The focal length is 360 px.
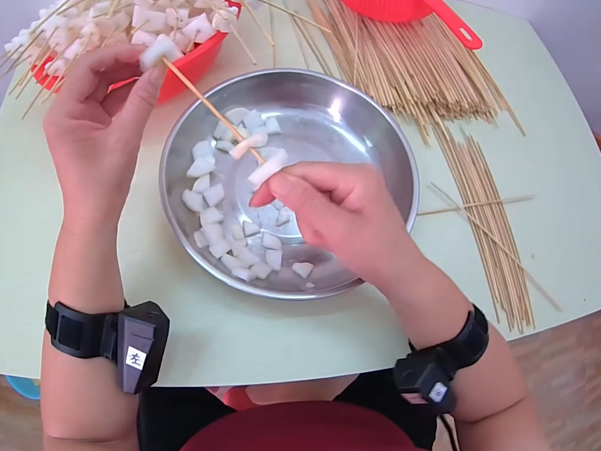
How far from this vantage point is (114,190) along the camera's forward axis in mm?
206

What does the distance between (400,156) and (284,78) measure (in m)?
0.15

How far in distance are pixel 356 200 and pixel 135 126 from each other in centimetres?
14.8

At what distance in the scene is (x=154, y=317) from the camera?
0.727 ft

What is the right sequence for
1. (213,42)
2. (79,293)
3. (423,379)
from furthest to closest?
(213,42), (423,379), (79,293)

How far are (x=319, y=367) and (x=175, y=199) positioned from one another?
206 millimetres

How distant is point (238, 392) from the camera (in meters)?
0.89

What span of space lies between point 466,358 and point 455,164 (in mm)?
238

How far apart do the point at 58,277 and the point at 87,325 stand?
41 millimetres

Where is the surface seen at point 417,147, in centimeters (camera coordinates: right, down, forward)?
(14.2, -9.4, 40.5)

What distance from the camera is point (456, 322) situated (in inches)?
9.82

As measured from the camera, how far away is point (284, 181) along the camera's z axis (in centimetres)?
22.8

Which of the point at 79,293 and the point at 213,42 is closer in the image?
the point at 79,293

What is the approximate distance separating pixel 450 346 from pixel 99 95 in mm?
327

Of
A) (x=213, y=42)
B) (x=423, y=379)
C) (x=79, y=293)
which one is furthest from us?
(x=213, y=42)

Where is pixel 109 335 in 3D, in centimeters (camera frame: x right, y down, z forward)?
(-13.4, 7.9, 21.9)

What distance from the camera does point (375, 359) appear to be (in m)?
0.32

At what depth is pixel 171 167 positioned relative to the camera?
0.32 m

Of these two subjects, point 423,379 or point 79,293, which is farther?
point 423,379

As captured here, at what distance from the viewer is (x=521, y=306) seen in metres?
0.35

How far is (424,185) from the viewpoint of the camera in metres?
0.39

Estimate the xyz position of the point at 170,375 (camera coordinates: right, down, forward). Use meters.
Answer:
(-0.115, 0.136, 0.286)
